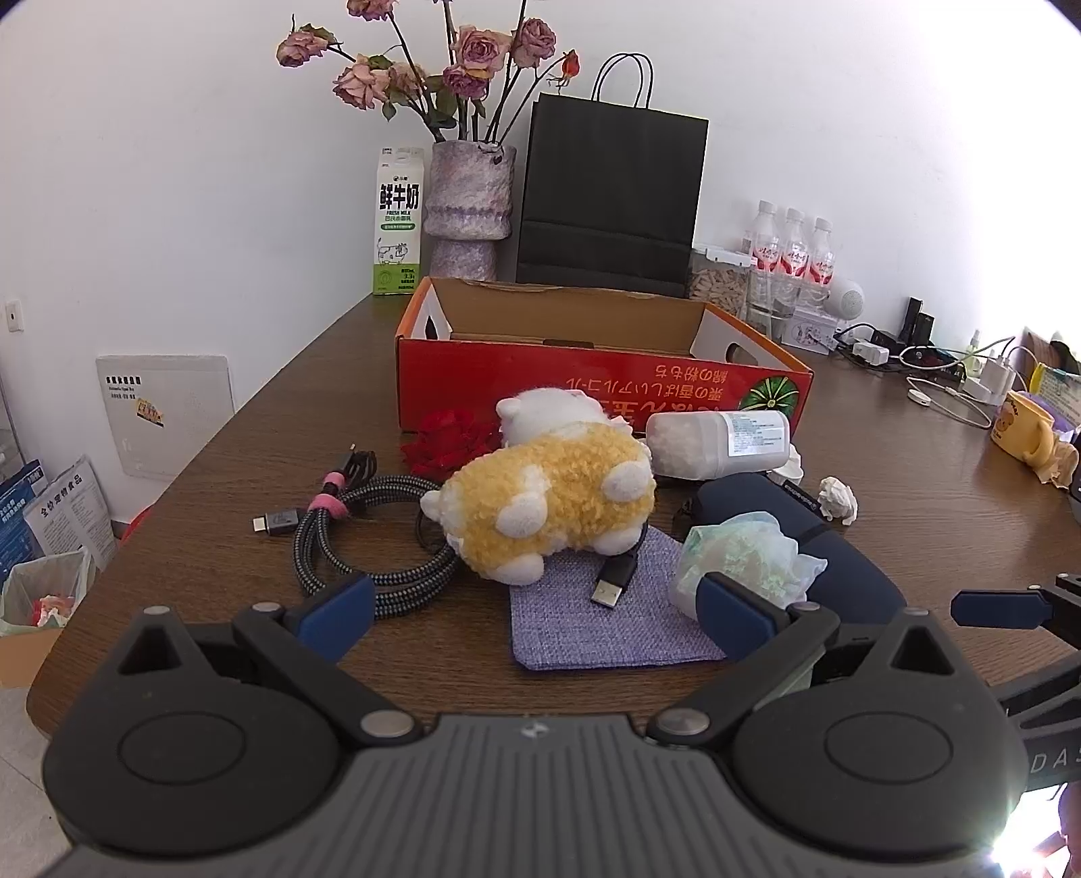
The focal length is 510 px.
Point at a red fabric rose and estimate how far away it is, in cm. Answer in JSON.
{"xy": [452, 440], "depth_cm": 30.0}
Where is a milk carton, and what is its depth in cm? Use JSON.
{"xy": [399, 181], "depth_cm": 64.9}
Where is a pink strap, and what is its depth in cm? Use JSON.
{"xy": [324, 501], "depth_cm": 25.1}
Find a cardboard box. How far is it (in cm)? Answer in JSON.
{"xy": [474, 346], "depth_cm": 32.6}
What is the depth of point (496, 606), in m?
0.228
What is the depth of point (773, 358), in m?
0.429
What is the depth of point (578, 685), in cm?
19.4
